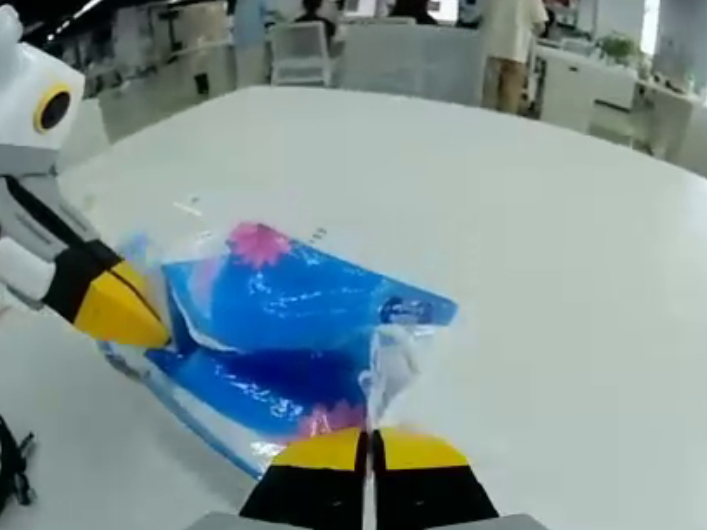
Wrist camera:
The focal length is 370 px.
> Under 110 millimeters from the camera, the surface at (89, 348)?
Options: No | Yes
No
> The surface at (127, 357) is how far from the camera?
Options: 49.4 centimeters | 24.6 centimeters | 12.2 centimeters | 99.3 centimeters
24.6 centimeters
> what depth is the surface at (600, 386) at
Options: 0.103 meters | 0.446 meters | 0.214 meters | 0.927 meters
0.214 meters
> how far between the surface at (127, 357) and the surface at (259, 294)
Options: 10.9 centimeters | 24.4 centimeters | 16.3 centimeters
16.3 centimeters
